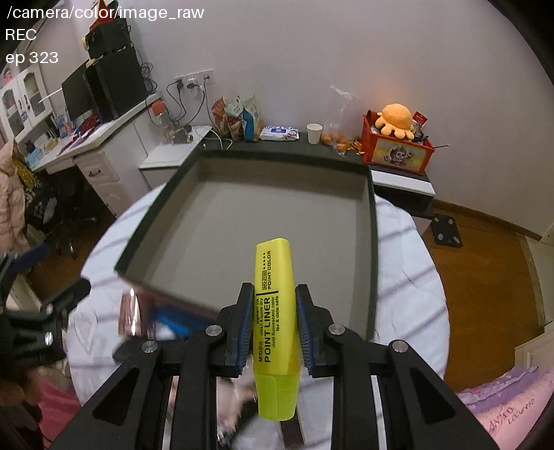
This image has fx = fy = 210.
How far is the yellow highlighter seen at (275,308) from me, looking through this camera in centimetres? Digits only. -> 10.2
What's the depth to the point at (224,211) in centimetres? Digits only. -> 31.0
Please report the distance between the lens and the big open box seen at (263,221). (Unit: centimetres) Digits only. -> 29.4
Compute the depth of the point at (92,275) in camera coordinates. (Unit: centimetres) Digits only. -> 25.9
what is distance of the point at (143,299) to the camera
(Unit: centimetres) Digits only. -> 20.9
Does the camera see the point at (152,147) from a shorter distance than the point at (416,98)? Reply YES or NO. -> NO
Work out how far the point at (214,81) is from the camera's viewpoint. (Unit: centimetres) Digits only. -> 87.0
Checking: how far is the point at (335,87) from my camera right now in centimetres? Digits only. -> 79.8
